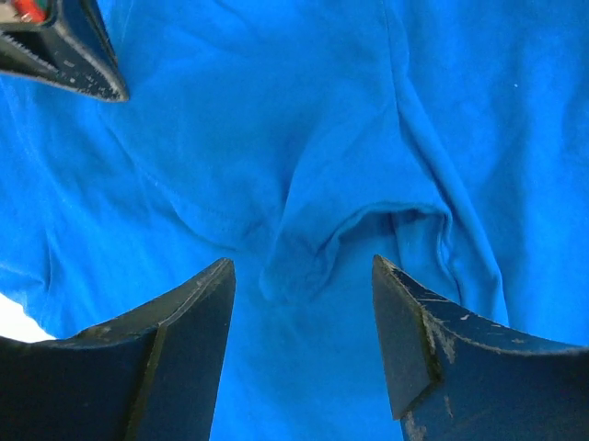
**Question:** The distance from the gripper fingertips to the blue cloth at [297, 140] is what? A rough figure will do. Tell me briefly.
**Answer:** About 6 cm from the blue cloth.

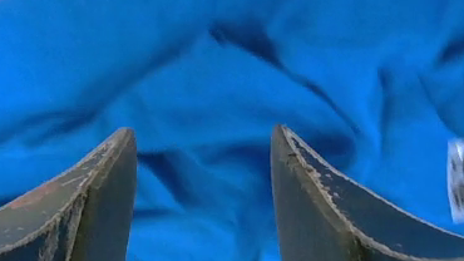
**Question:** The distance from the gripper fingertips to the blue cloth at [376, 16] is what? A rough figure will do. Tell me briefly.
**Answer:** About 8 cm from the blue cloth.

